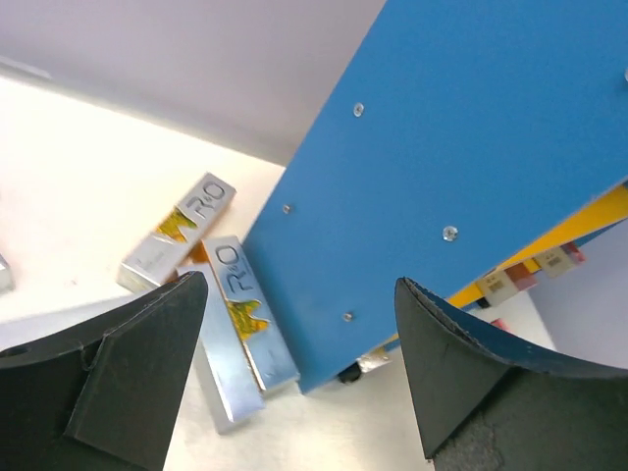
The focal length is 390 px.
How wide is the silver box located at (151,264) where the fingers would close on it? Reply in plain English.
It's about 0.046 meters across.
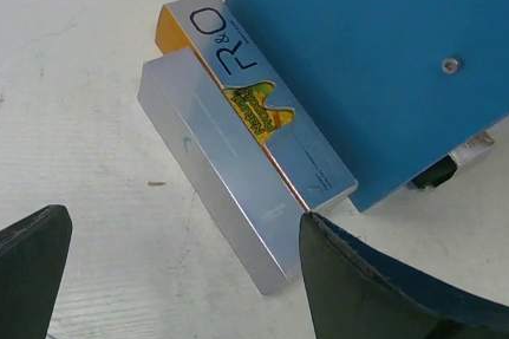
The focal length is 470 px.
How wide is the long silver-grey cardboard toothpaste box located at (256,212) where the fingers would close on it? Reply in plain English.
It's about 0.052 meters across.
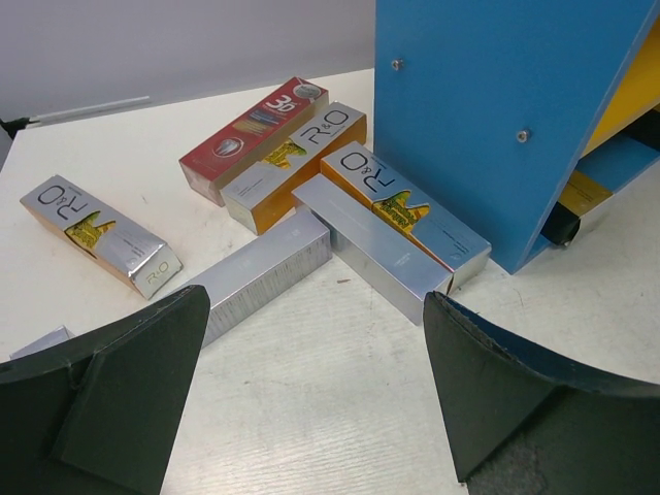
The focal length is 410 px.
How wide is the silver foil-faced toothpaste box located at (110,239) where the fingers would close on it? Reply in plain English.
It's about 0.050 meters across.
